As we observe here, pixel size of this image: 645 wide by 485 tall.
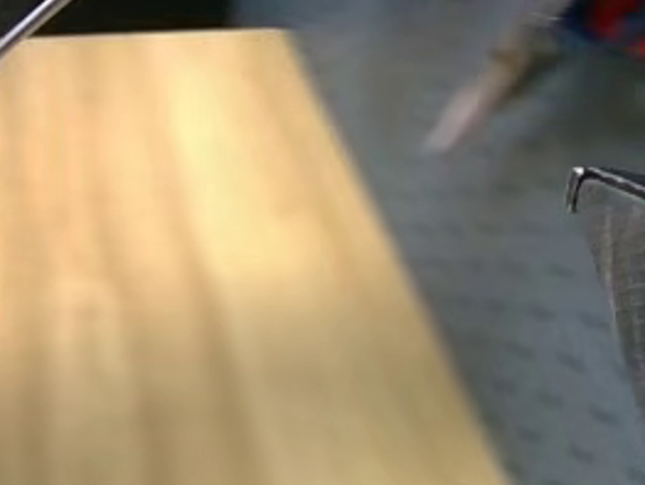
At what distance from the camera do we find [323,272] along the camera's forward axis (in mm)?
504

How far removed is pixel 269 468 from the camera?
418mm

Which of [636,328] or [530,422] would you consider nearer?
[636,328]

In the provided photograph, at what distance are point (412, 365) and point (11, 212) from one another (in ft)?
0.70

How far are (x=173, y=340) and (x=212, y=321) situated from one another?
0.075ft

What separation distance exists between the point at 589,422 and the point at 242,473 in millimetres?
137

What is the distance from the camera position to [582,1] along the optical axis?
313 mm

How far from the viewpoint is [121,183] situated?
1.725 ft

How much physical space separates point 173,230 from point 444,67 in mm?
163

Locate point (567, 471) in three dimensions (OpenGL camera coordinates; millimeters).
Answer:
(88, -83, -390)

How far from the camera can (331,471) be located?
0.42 m

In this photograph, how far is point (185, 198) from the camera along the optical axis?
20.75 inches

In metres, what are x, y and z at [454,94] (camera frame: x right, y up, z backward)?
(0.057, 0.065, -0.437)

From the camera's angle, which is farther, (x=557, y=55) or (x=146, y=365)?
(x=146, y=365)

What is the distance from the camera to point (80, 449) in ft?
1.33

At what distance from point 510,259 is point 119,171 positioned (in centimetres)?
22.7

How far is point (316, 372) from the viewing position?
45.8cm

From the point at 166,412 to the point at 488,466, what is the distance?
137mm

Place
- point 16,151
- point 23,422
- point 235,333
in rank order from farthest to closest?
point 16,151, point 235,333, point 23,422

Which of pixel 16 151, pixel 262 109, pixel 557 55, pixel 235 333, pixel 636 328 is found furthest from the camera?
pixel 262 109

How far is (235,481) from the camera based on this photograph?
0.41 m

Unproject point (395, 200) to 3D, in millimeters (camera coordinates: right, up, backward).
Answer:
(36, 22, -516)

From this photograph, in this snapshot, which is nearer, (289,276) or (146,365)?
(146,365)
